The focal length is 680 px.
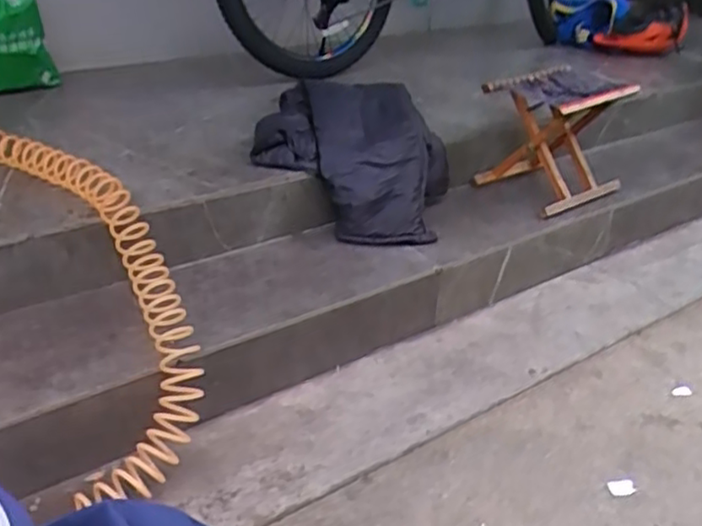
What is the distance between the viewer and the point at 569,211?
66.08 inches

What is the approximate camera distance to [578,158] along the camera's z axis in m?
1.737

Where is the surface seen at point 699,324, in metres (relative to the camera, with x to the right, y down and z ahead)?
(0.784, 0.137, 1.518)

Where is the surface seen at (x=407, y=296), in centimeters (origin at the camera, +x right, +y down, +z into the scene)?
(11.8, 6.9, 140.2)

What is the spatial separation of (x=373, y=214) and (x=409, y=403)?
43.3cm

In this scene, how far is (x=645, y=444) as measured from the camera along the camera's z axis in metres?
1.220

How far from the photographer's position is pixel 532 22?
244.9 cm

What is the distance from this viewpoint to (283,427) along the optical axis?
125.0cm

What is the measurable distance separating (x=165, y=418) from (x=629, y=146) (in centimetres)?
149.7

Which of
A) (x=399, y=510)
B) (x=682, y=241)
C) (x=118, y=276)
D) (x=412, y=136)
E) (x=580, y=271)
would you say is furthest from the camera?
(x=682, y=241)

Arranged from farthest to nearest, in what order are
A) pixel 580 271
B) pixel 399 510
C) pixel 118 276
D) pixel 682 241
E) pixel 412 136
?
pixel 682 241
pixel 580 271
pixel 412 136
pixel 118 276
pixel 399 510

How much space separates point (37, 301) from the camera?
1.404 metres

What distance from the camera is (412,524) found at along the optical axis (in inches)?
41.61

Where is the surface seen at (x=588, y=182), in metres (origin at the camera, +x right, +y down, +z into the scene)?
(0.608, -0.206, 1.730)

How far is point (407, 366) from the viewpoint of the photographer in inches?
54.74

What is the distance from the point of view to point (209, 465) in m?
1.160

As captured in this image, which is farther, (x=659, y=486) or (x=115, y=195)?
(x=115, y=195)

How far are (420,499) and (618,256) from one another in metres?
0.964

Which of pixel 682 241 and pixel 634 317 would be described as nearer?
pixel 634 317

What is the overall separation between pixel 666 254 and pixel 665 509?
87.5 centimetres

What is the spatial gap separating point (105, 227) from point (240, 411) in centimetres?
45.7

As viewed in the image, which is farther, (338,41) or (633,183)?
(338,41)

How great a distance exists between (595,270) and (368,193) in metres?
0.634
